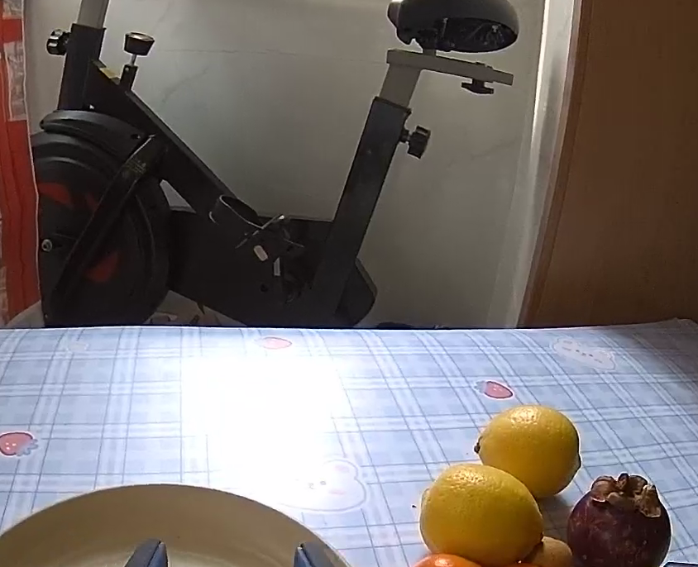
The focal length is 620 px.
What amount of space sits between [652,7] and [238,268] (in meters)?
0.815

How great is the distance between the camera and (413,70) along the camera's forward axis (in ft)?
3.090

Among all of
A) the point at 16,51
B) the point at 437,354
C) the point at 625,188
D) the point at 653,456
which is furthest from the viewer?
the point at 16,51

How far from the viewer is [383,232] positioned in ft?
4.437

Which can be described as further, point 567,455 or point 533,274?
point 533,274

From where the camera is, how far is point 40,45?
3.569ft

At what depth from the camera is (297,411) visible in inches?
16.22

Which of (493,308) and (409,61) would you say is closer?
(409,61)

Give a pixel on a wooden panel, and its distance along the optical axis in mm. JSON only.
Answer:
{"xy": [679, 97], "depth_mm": 590}

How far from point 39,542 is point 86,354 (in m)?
0.214

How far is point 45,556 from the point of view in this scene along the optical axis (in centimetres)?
25.1

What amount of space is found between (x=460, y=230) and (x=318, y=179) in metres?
0.318

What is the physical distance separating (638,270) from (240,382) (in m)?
0.489

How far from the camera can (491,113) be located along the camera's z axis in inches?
47.24

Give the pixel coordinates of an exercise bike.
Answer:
(215, 259)

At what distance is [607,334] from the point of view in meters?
0.594

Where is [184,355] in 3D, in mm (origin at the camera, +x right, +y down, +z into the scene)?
(-126, 54, 460)

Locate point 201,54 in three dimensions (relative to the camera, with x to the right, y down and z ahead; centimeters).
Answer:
(-29.5, -50.6, 125.6)

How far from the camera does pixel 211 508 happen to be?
0.943 ft

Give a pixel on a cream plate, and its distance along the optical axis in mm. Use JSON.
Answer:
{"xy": [224, 551], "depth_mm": 278}
